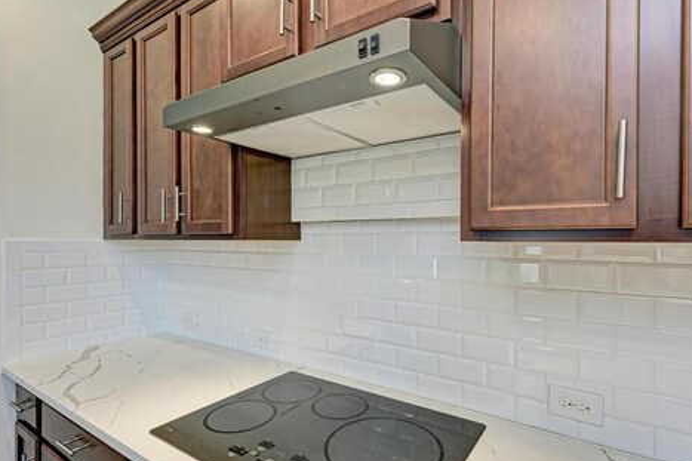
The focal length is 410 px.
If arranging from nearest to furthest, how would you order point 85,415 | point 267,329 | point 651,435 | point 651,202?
1. point 651,202
2. point 651,435
3. point 85,415
4. point 267,329

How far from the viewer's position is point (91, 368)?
1706mm

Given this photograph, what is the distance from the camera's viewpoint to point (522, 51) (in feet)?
2.59

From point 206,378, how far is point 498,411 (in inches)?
40.7

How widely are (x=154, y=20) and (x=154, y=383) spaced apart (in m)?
1.41

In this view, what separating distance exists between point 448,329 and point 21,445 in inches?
68.6

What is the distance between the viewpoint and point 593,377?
1.01 m

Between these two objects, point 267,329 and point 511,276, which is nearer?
point 511,276

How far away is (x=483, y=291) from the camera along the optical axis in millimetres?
1187

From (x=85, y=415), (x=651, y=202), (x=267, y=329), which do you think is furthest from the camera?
(x=267, y=329)

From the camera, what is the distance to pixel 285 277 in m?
1.71

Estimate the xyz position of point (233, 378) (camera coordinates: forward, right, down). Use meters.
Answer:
(1.54, -0.41, 0.55)

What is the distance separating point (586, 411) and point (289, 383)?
94 centimetres

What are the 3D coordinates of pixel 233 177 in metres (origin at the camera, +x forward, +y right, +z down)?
(1.44, -0.38, -0.18)

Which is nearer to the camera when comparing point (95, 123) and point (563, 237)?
point (563, 237)

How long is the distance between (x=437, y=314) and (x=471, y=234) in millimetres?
495

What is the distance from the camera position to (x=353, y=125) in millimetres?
1158

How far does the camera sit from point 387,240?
1.40m

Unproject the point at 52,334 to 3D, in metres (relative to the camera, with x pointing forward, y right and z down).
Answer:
(1.91, -1.30, 0.47)

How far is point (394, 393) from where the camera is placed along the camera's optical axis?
4.44 ft

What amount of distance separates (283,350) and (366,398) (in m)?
0.51

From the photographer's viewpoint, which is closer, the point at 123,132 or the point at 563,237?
the point at 563,237

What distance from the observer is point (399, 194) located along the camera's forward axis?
135 centimetres
